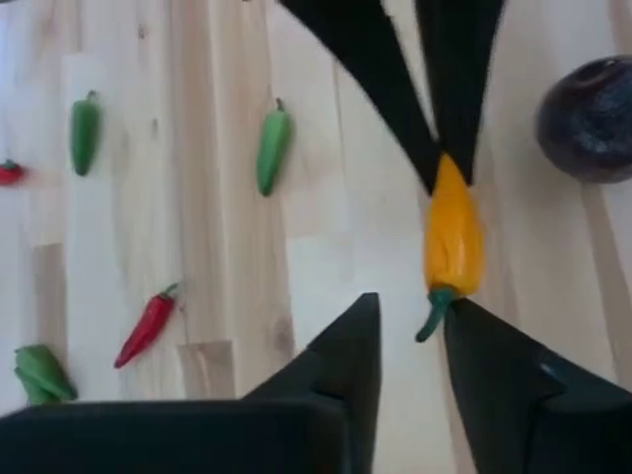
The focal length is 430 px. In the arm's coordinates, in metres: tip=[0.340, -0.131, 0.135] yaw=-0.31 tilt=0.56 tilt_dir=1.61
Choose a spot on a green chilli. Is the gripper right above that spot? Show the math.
Green chilli: pixel (86, 112)
Spot straight below the gripper: (443, 316)
Gap right in the image: about -0.251 m
Gap up in the image: about 0.147 m
Image right, in the arm's axes = (cos(yaw), sin(yaw)) = (cos(-0.31), sin(-0.31)) = (0.952, -0.305)
Image up, in the arm's axes = (-sin(yaw), cos(yaw)) = (0.305, 0.952)
Move = gap right * image right + gap up * image up = -0.251 * (0.952, -0.305) + 0.147 * (0.305, 0.952) = (-0.194, 0.216) m
Goal = tip + move = (0.340, -0.131) + (-0.194, 0.216) = (0.146, 0.085) m
Distance to move = sqrt((-0.194)^2 + 0.216^2) = 0.290 m
Lined up (within 0.02 m)? 0.290 >= 0.02, so no
